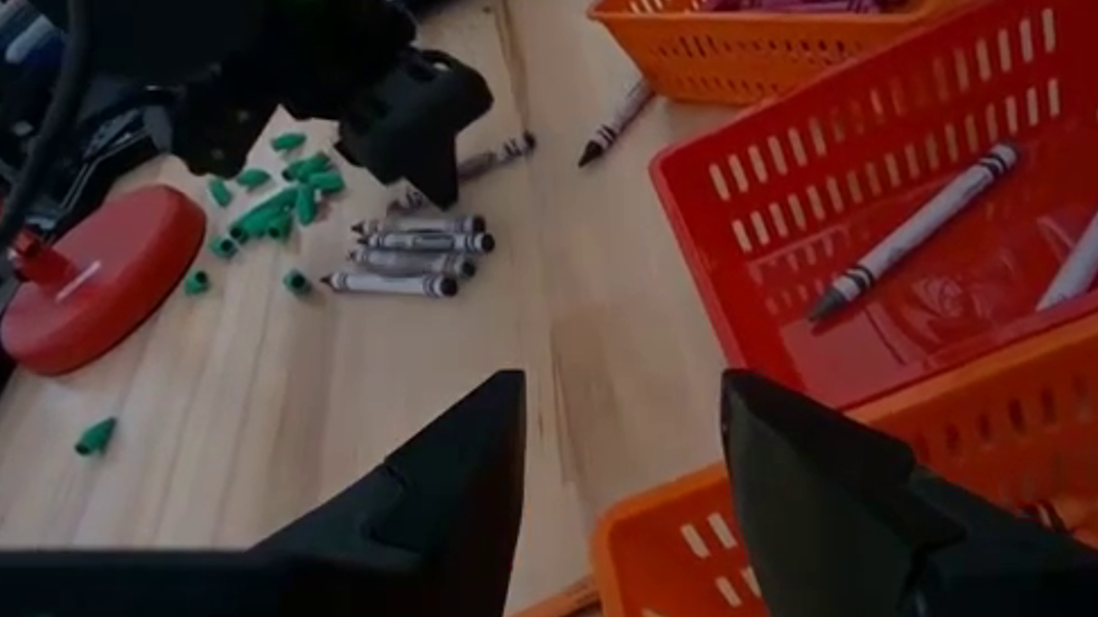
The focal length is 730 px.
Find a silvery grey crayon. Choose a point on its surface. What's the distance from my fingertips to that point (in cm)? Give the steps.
Where the fingertips would meet: at (639, 408), depth ≈ 11.0 cm
Silvery grey crayon: at (990, 168), depth ≈ 24.0 cm
Ahead = object depth − fingertip depth = 24.0 − 11.0 = 13.0 cm
Right of the fingertips ≈ 12.8 cm
Down from the fingertips ≈ -5.6 cm
Total distance = √(ahead² + right² + down²) = √(13.0² + 12.8² + (-5.6)²) = 19.1 cm
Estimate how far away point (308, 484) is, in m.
0.30
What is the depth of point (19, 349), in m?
0.46
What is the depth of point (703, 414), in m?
0.24
